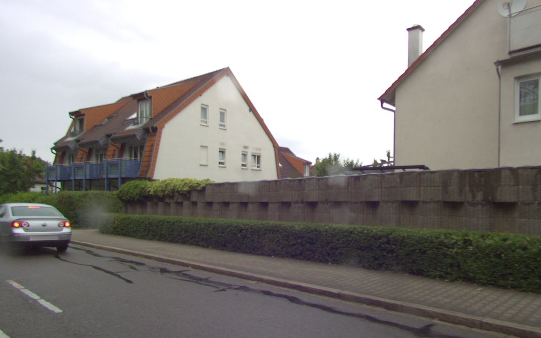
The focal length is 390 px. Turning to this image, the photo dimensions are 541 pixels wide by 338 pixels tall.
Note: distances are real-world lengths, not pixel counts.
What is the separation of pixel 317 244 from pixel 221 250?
3.61 metres

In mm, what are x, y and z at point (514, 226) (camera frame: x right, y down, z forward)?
(4537, 1034, 7059)

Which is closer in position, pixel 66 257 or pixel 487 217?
pixel 487 217

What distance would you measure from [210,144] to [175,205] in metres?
13.3

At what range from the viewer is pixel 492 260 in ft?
20.8

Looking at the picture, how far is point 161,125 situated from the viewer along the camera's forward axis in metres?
25.1

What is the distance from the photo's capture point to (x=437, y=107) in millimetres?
14141

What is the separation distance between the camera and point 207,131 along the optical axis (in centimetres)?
2809

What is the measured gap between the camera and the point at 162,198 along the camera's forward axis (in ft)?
52.1

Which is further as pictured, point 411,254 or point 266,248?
point 266,248

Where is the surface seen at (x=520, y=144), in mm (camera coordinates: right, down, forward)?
(7463, -704, 11429)

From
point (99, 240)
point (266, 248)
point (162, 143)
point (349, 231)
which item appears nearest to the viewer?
point (349, 231)

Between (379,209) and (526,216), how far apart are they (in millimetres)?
3019

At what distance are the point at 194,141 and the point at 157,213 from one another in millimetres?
11680

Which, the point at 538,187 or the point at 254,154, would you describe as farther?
the point at 254,154

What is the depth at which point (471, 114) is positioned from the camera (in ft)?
43.9

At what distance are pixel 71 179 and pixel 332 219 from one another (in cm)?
2551

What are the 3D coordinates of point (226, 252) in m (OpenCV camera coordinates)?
(-1.25, 2.33, 11.01)

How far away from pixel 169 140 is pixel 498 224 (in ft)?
70.7

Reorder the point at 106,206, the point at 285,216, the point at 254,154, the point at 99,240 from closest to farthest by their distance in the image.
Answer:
1. the point at 285,216
2. the point at 99,240
3. the point at 106,206
4. the point at 254,154

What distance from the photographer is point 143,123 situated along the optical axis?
1073 inches

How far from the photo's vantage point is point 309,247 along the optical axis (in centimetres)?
916

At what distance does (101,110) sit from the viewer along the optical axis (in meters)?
34.1
